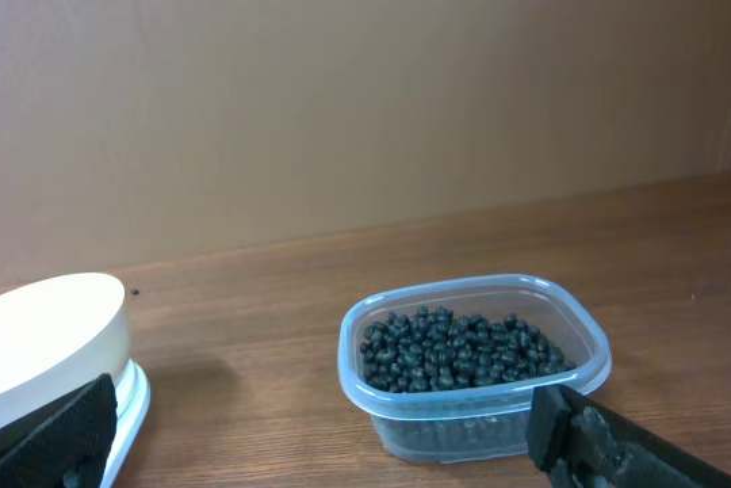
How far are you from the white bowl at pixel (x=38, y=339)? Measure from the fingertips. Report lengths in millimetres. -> 415
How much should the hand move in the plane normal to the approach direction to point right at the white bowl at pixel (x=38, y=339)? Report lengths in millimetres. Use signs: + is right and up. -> -272, -178
